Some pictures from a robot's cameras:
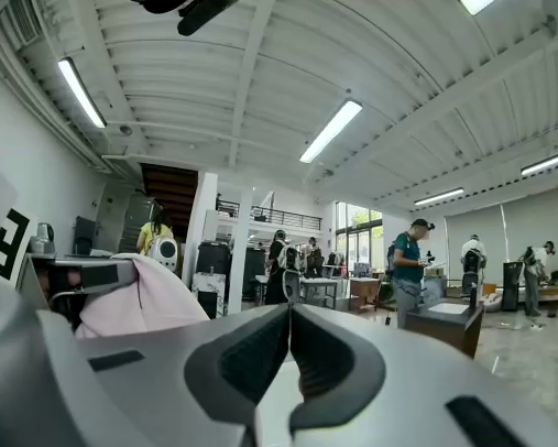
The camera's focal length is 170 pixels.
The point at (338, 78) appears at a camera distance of one hundred thirty-one centimetres.
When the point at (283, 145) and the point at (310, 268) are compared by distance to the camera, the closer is the point at (283, 145).
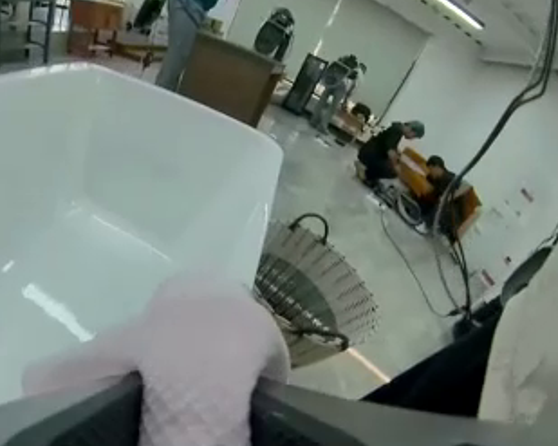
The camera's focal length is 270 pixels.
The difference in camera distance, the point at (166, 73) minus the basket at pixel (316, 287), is ninety centimetres.
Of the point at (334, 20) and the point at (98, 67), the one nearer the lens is the point at (98, 67).
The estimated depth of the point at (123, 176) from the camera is eighty centimetres.
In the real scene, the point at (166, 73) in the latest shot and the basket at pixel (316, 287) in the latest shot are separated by one hundred eighty-nine centimetres, point to point.
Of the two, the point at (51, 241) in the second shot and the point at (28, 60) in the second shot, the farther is the point at (28, 60) in the second shot.
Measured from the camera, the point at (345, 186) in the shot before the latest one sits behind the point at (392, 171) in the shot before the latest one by ninety-three centimetres.
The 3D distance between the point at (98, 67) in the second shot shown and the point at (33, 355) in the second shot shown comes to ninety-three centimetres.
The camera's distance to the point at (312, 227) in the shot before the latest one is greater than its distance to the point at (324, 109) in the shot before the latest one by four hundred centimetres.
